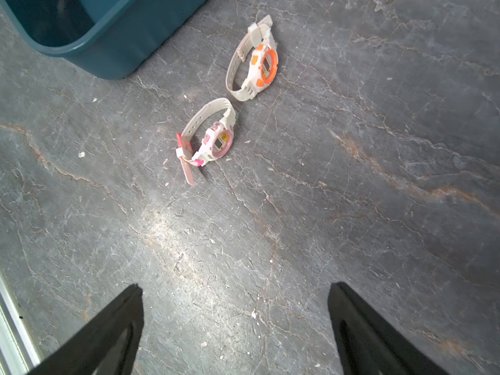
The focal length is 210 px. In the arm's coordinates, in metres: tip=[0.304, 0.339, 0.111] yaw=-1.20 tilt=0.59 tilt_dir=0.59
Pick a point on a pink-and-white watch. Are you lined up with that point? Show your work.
Pink-and-white watch: pixel (217, 141)
Going straight down, the gripper lands at: (251, 252)
Gap right in the picture ≈ -0.028 m
Gap up in the picture ≈ 0.093 m
Picture right, in the arm's axes = (cos(yaw), sin(yaw)) = (cos(-1.20), sin(-1.20)) = (0.362, -0.932)
Picture up, in the arm's axes = (-sin(yaw), cos(yaw)) = (0.932, 0.362)
Move = gap right × picture right + gap up × picture up = -0.028 × (0.362, -0.932) + 0.093 × (0.932, 0.362) = (0.077, 0.060) m
Goal = tip + move = (0.304, 0.339) + (0.077, 0.060) = (0.381, 0.399) m
Distance to move = √(0.077² + 0.060²) = 0.098 m
Lined up (within 0.02 m)? 0.098 ≥ 0.02, so no
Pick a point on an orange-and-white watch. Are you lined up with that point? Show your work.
Orange-and-white watch: pixel (262, 72)
Going straight down, the gripper lands at: (251, 252)
Gap right in the picture ≈ 0.012 m
Gap up in the picture ≈ 0.149 m
Picture right, in the arm's axes = (cos(yaw), sin(yaw)) = (cos(-1.20), sin(-1.20)) = (0.362, -0.932)
Picture up, in the arm's axes = (-sin(yaw), cos(yaw)) = (0.932, 0.362)
Move = gap right × picture right + gap up × picture up = 0.012 × (0.362, -0.932) + 0.149 × (0.932, 0.362) = (0.143, 0.043) m
Goal = tip + move = (0.304, 0.339) + (0.143, 0.043) = (0.447, 0.382) m
Distance to move = √(0.143² + 0.043²) = 0.149 m
Lined up (within 0.02 m)? 0.149 ≥ 0.02, so no
